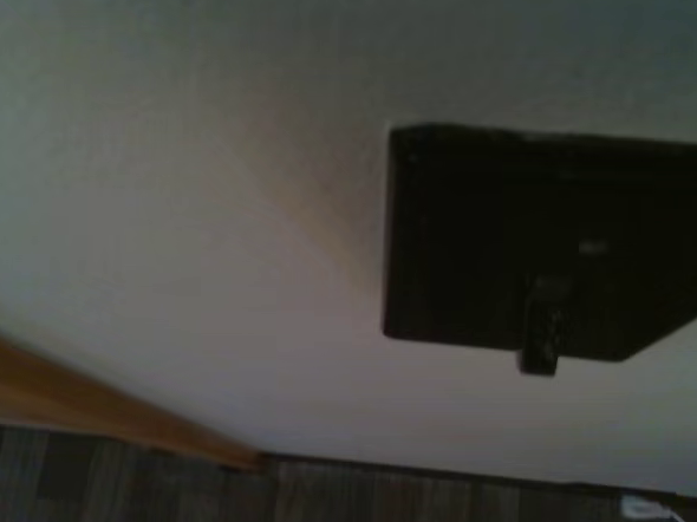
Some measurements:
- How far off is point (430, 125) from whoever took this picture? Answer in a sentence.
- It's about 8.8 cm away.
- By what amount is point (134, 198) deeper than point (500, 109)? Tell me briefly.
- About 4.0 cm further away.
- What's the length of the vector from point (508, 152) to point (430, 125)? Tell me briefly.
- Straight line: 1.0 cm.
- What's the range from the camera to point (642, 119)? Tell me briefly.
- Maybe 8.2 cm.
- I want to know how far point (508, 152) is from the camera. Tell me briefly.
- Estimated at 8.8 cm.
